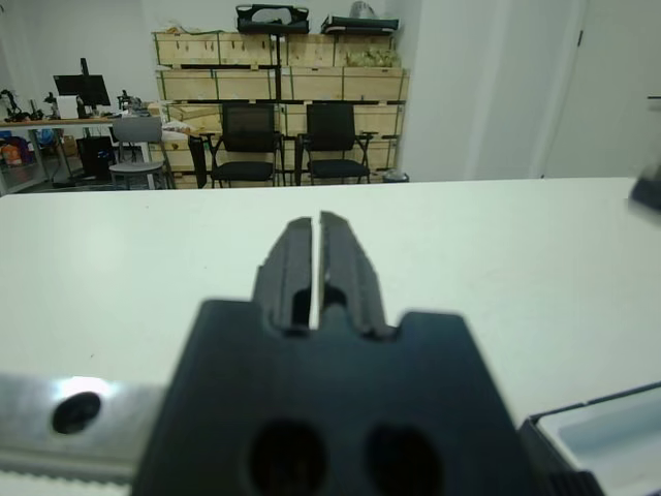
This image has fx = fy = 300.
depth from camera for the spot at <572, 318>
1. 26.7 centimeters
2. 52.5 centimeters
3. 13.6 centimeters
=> 1.
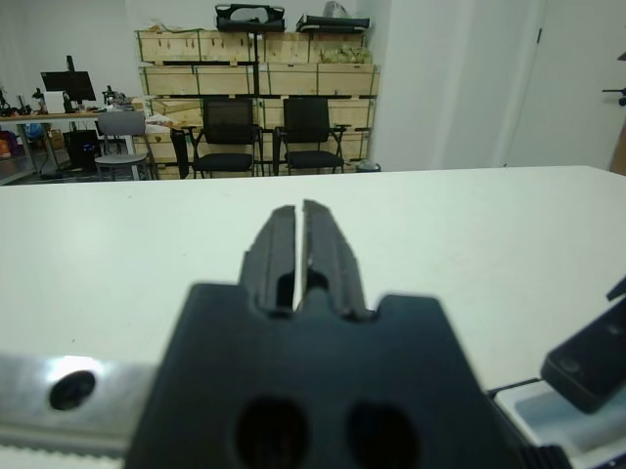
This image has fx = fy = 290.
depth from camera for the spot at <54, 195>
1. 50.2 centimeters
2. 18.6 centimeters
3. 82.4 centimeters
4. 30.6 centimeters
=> 1.
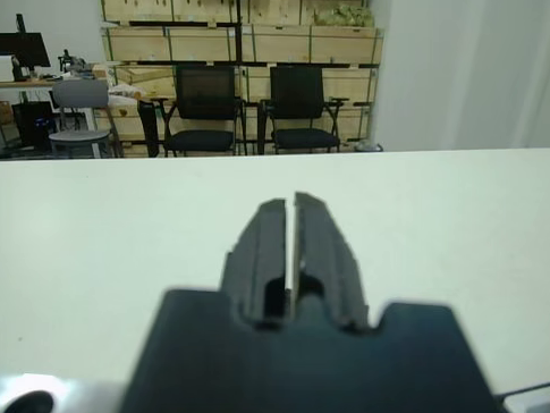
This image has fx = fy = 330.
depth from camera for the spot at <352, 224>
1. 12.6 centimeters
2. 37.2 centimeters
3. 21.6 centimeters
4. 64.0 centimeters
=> 2.
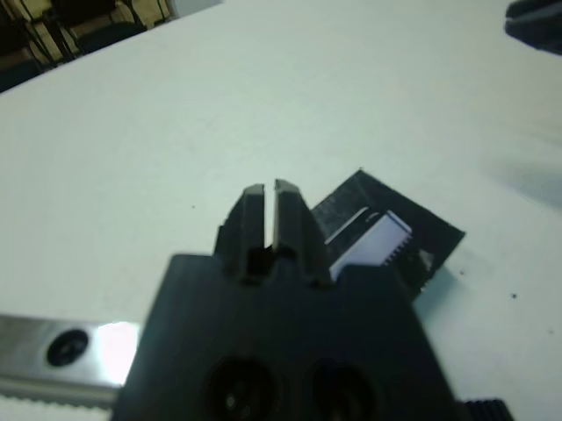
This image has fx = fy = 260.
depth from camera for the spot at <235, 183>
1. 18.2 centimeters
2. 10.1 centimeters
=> 1.
